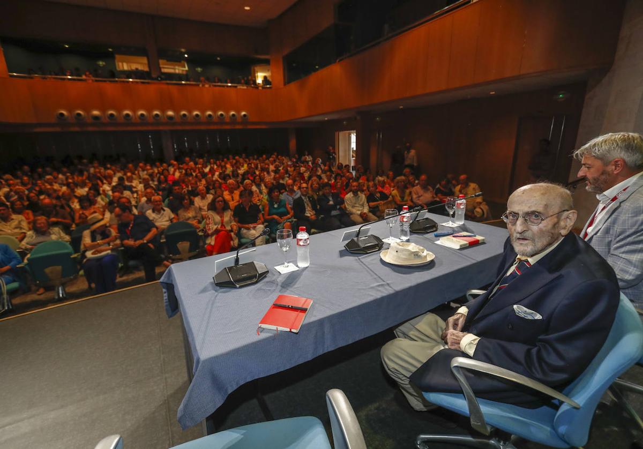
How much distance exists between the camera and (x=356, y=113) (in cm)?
1004

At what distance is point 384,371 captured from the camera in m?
2.09

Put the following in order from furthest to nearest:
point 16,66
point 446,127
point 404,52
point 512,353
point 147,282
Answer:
1. point 16,66
2. point 446,127
3. point 404,52
4. point 147,282
5. point 512,353

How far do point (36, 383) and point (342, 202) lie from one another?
434 centimetres

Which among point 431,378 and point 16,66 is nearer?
point 431,378

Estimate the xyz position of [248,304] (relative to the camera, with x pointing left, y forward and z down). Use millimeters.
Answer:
(367, 1457, 405)

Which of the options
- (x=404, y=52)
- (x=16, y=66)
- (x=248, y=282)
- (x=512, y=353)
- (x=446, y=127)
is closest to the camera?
(x=512, y=353)

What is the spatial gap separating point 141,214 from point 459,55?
20.2 feet

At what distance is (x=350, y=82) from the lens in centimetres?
841

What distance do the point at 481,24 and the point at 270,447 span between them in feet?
21.5

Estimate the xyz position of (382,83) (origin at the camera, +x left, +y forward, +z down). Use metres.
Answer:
(-1.55, 7.30, -3.58)

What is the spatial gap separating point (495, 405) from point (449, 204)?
168 centimetres

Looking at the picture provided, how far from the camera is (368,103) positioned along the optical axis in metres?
7.95

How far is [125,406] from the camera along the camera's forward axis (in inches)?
74.3

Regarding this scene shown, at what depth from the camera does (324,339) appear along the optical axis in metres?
1.38

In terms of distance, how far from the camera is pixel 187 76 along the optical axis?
563 inches

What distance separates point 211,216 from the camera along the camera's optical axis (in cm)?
432

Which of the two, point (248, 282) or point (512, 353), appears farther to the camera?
point (248, 282)

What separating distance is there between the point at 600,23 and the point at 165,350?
667cm

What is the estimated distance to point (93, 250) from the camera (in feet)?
11.3

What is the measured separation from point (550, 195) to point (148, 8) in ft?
49.9

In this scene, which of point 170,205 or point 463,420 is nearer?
point 463,420

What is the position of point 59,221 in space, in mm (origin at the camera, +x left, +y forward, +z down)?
(4020, 4430, -45)
